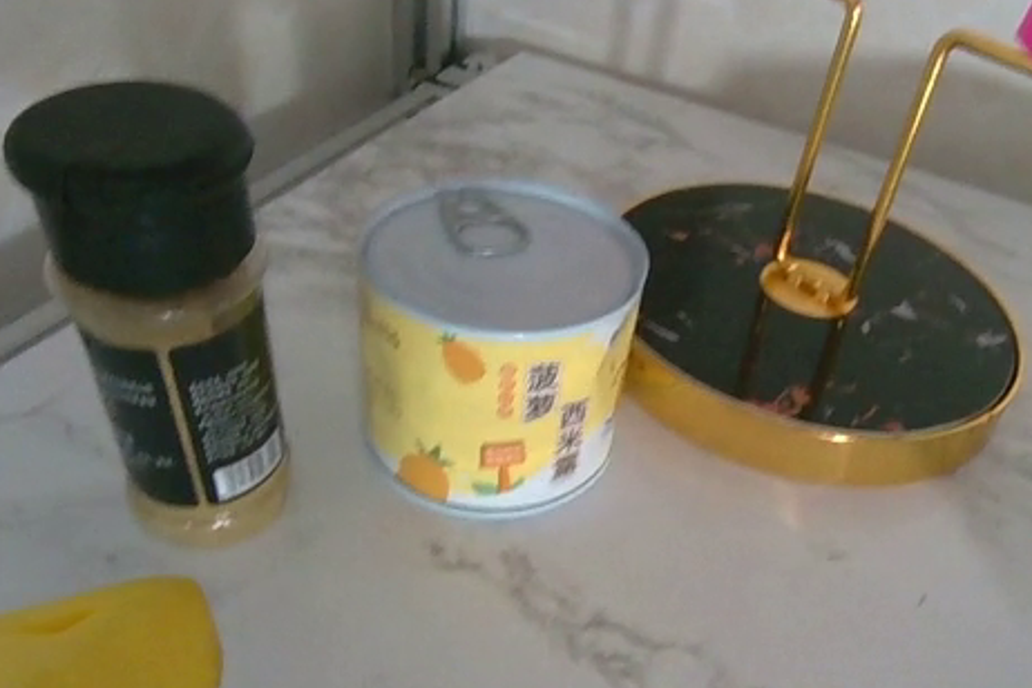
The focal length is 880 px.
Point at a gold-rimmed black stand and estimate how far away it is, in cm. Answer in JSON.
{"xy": [827, 327], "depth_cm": 29.6}
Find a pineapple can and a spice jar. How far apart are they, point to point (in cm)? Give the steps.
Pineapple can: pixel (501, 347), depth ≈ 20.2 cm
Spice jar: pixel (150, 304), depth ≈ 16.6 cm
Gap across the image ≈ 6.2 cm
Depth gap = 20.2 − 16.6 = 3.6 cm
Straight-line distance = √(gap across the image² + depth gap²) = √(6.2² + 3.6²) = 7.2 cm
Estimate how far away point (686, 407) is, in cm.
26.6
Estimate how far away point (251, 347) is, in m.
0.19
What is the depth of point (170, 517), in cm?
20.9
